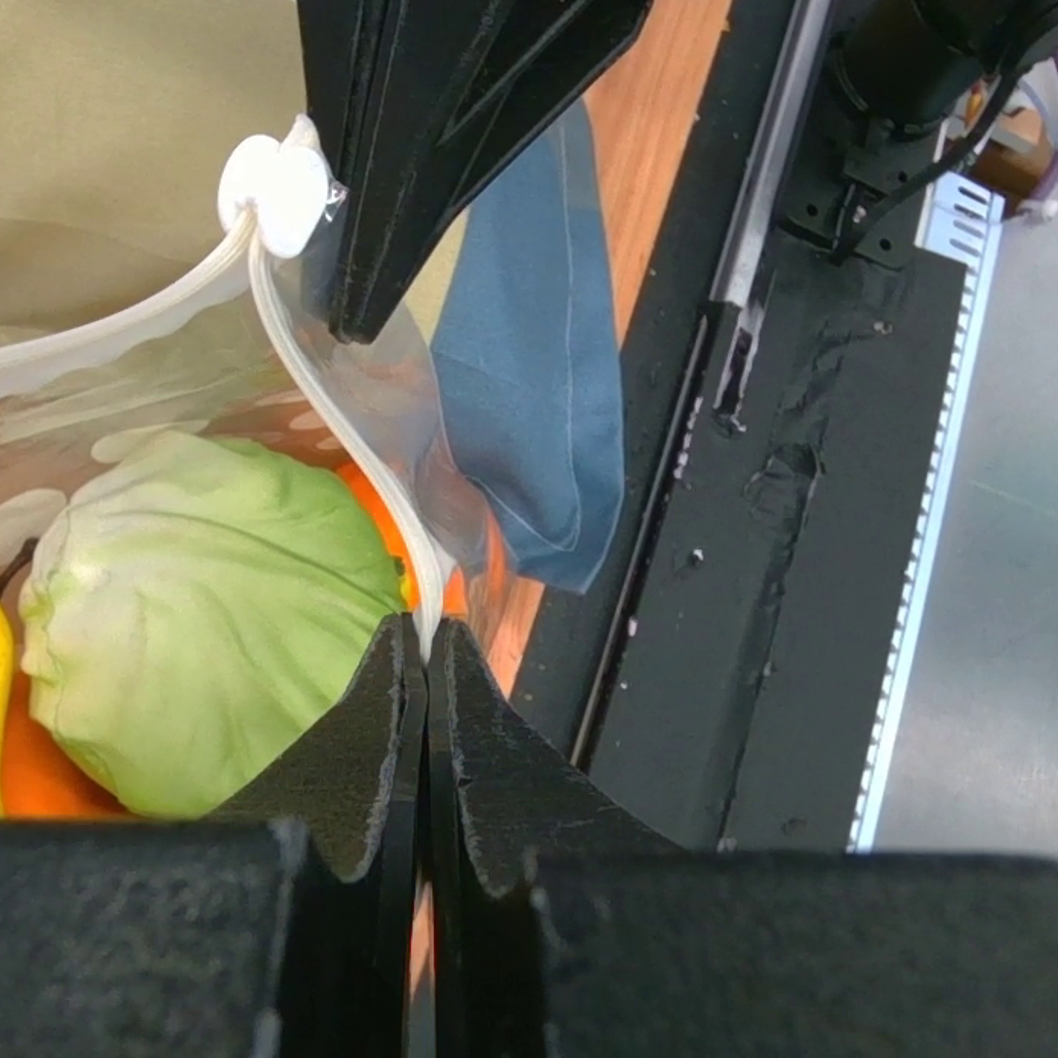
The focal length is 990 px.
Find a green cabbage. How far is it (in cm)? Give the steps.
Pixel: (212, 583)
Endpoints: (55, 736), (335, 476)
Apparent size = √((335 − 55)² + (736 − 476)²) = 382 px
Actual size ≈ 8.0 cm
Distance = focal length × actual size ÷ apparent size = 990 × 8.0 ÷ 382 = 20.7 cm
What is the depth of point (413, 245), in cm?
16.7
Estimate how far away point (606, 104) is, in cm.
46.3
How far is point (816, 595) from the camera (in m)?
0.429
